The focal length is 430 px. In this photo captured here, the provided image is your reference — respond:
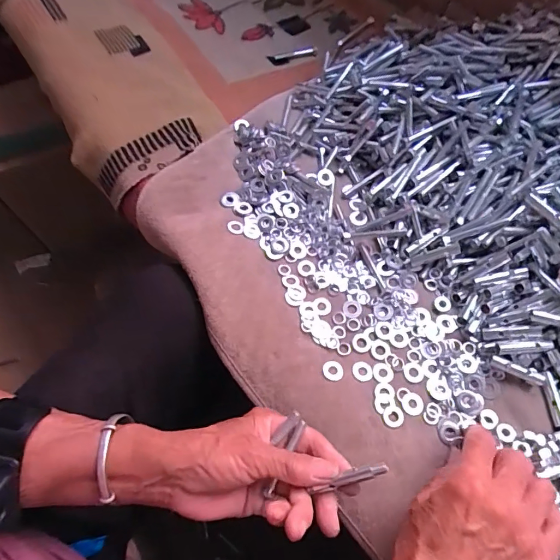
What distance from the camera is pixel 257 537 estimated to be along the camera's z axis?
673 millimetres

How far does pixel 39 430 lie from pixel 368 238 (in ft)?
0.993

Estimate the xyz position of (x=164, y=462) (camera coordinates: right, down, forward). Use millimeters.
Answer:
(-76, 120, 278)

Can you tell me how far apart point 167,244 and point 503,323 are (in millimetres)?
304

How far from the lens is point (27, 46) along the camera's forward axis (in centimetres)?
55.2

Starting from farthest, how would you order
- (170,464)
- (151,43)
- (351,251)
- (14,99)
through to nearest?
(14,99), (151,43), (351,251), (170,464)

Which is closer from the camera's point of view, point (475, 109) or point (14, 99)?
point (475, 109)

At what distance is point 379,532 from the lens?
301 mm

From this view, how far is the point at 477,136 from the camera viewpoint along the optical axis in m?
0.403

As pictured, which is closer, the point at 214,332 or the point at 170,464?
the point at 170,464

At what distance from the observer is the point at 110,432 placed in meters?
0.291

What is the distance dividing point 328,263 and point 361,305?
5.1cm

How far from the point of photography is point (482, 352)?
35.6 cm

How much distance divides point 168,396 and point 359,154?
304mm

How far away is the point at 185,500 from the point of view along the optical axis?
28.2cm

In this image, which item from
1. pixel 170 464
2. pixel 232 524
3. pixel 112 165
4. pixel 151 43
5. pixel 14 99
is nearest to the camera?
pixel 170 464

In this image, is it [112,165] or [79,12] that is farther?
[79,12]

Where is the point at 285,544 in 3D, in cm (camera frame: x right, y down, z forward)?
(0.9, 42.7, 67.6)

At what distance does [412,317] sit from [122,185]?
1.043ft

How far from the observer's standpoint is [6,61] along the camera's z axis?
2.731ft

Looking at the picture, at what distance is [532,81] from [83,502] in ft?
1.733

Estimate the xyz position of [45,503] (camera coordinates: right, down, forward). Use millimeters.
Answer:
(-160, 153, 290)

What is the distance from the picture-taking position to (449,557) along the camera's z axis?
236 millimetres
